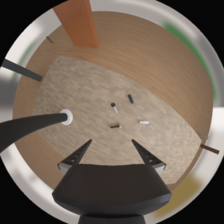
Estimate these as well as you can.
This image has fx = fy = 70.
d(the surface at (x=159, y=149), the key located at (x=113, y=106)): 401 millimeters
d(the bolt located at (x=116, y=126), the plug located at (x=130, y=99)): 153 millimeters
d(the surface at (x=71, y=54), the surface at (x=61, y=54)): 381 millimeters
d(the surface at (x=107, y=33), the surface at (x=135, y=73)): 1435 millimeters
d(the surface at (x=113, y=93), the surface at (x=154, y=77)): 1283 millimeters
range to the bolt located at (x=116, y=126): 355 millimeters
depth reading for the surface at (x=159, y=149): 370 millimeters
